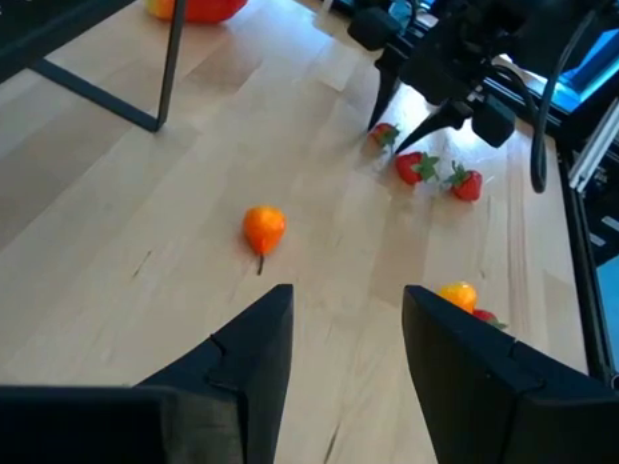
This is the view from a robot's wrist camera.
The thin dark bar at (52, 71): does the gripper go up or down in its camera picture to point straight at it?
1) up 2) down
1)
Compared with the jaws, is the orange fruit at (458, 292) on the left or the right?
1) left 2) right
2)
how far in front of the tool tip is the thin dark bar at (52, 71), along the approach
1) 15.6 centimeters 2) 51.5 centimeters 3) 28.4 centimeters
3)
Give the horizontal offset in the image from the fingertips to the thin dark bar at (52, 71).
1) left 22.3 centimeters 2) right 22.3 centimeters
1)
How much approach distance remains between the fingertips and the orange fruit at (458, 292)?
1) 22.3 centimeters 2) 78.9 centimeters 3) 42.0 centimeters 4) 148.2 centimeters
1)
